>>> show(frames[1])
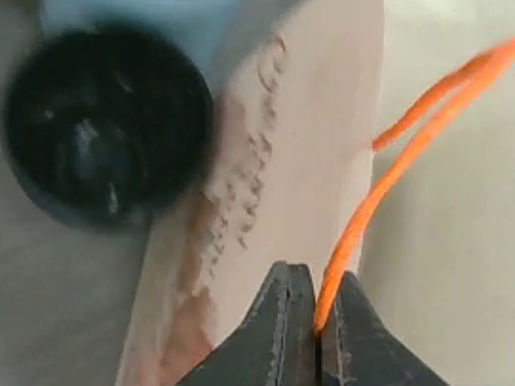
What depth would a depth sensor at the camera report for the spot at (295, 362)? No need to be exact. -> 9 cm.
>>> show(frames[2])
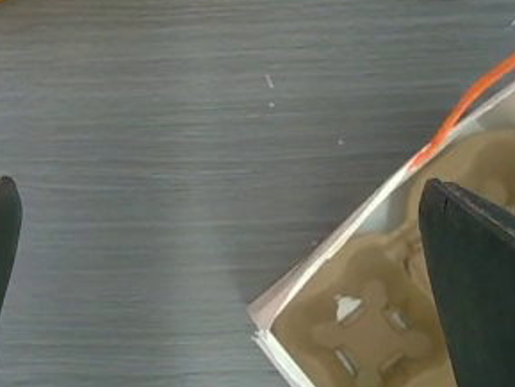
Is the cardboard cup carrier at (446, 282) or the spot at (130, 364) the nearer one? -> The cardboard cup carrier at (446, 282).
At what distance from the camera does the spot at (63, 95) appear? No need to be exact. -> 50 cm.
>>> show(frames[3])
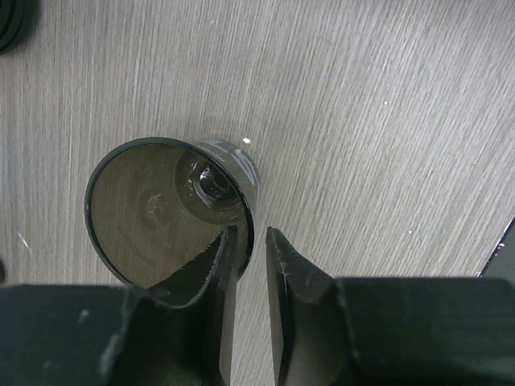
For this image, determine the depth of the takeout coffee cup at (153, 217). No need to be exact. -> 20 cm.
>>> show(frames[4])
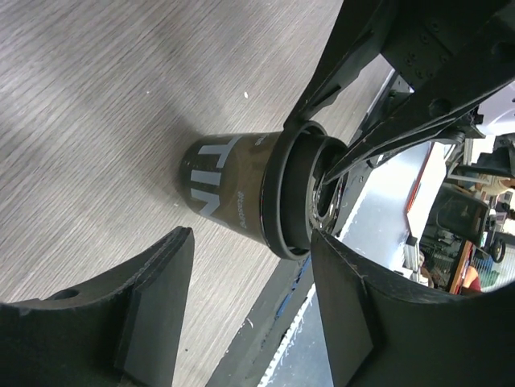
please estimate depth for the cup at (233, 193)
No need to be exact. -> 19 cm.
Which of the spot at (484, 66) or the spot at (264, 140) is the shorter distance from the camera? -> The spot at (484, 66).
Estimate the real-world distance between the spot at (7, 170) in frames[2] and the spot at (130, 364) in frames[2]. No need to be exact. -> 16 cm.
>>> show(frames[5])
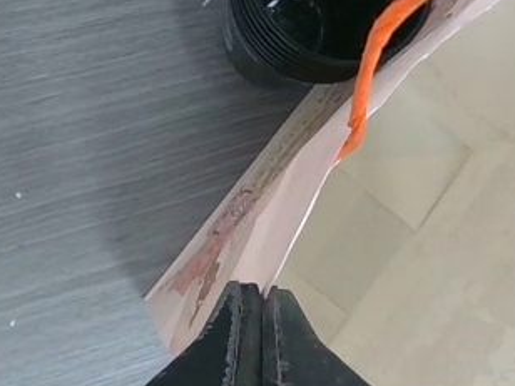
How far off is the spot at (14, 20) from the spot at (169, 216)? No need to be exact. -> 14 cm.
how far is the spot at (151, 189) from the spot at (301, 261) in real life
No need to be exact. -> 10 cm.
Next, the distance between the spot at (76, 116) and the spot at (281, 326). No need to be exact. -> 30 cm.
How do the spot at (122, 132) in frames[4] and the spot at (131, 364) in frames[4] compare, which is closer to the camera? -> The spot at (131, 364) in frames[4].
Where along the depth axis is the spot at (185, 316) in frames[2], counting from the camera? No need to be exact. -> 48 cm.
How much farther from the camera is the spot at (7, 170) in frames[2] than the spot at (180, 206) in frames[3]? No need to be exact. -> 27 cm.
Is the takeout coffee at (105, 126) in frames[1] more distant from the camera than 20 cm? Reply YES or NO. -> YES.
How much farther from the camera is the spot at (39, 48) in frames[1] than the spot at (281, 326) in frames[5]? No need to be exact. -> 24 cm.
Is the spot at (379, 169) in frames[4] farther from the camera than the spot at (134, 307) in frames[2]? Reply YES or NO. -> YES.
